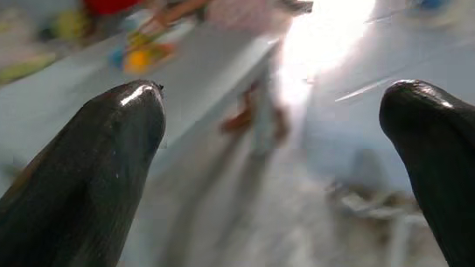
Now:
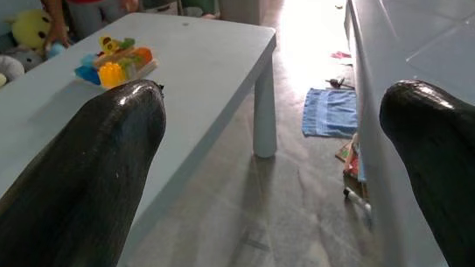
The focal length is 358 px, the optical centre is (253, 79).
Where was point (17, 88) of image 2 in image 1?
[58, 68]
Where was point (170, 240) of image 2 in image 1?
[168, 215]
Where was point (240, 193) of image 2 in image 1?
[234, 183]
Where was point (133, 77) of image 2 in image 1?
[151, 68]
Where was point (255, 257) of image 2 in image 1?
[241, 235]
